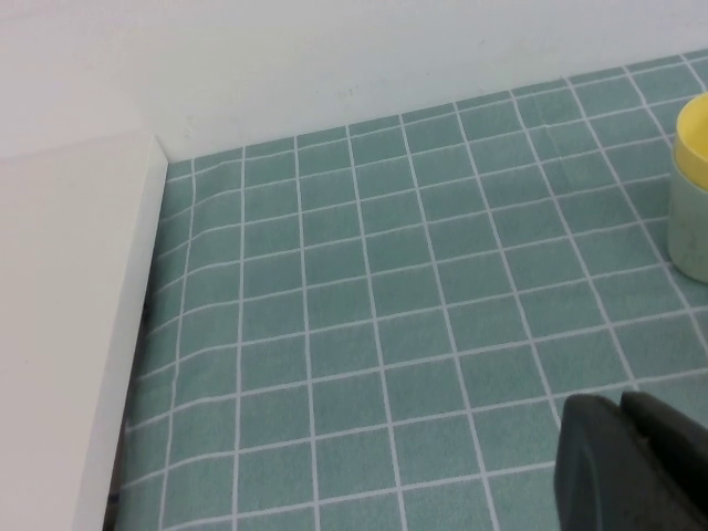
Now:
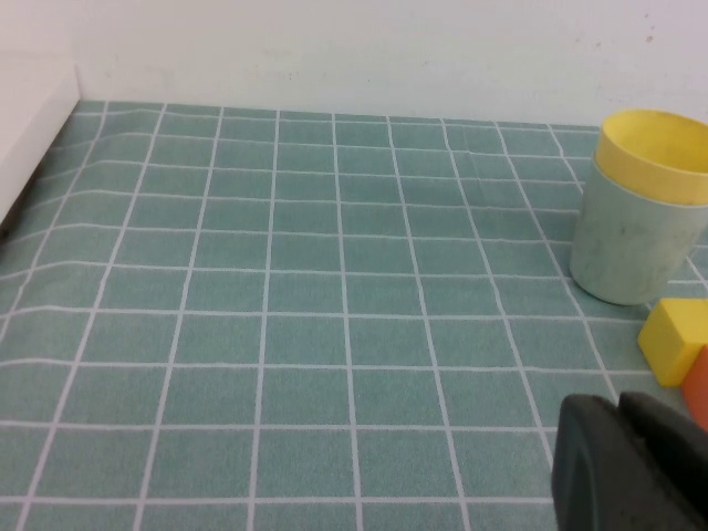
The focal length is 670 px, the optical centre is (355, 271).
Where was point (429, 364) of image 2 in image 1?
[543, 393]
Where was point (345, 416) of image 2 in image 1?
[475, 464]
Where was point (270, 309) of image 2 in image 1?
[386, 361]
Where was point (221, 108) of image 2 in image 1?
[294, 139]
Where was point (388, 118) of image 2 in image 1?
[456, 106]
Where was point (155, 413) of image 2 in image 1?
[311, 489]
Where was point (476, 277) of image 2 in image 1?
[574, 282]
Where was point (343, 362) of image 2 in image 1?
[462, 406]
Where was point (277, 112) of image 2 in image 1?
[346, 128]
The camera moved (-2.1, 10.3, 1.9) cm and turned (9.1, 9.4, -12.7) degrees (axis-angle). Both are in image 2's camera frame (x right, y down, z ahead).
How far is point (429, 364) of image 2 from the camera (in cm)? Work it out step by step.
Same point in image 1: (543, 393)
Lens distortion: small
With the camera's turn undone = (543, 393) rotated by (-9.1, -9.4, 12.7) degrees = (392, 529)
Parallax in y = 529 − 364 = 165 px
Pixels from centre = 529 − 271 = 258 px
Depth = (focal length × move down − pixels from centre × move ahead) / parallax = (670 × 10.3 − 258 × 1.9) / 165 = (6901 − 490.2) / 165 = 6410.8 / 165 = 38.9 cm
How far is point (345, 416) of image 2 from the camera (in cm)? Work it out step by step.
Same point in image 1: (475, 464)
Lens distortion: small
With the camera's turn undone = (475, 464) rotated by (-9.1, -9.4, 12.7) degrees = (309, 593)
Parallax in y = 593 − 416 = 177 px
Pixels from centre = 593 − 271 = 322 px
Depth = (focal length × move down − pixels from centre × move ahead) / parallax = (670 × 10.3 − 322 × 1.9) / 177 = (6901 − 611.8) / 177 = 6289.2 / 177 = 35.5 cm
